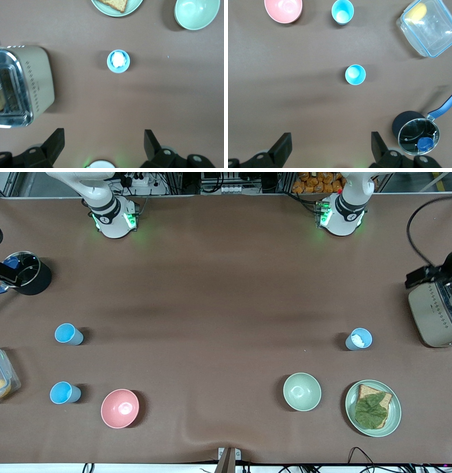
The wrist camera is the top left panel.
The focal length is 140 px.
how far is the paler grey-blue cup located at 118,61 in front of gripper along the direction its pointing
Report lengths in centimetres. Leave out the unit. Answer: 34.8
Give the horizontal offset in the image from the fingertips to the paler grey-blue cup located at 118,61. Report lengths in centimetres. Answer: right: 2.9
